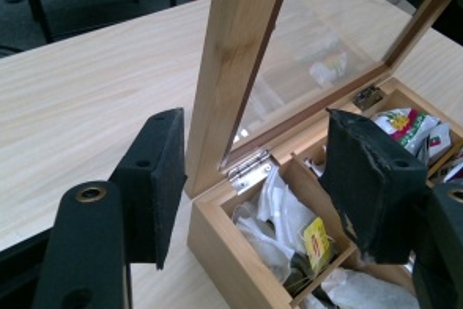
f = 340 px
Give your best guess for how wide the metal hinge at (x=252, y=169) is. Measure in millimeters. About 17 mm across.
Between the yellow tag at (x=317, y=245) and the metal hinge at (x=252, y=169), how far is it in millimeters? Best guess: 64 mm.
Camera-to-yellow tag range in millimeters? I'd say 220 mm.
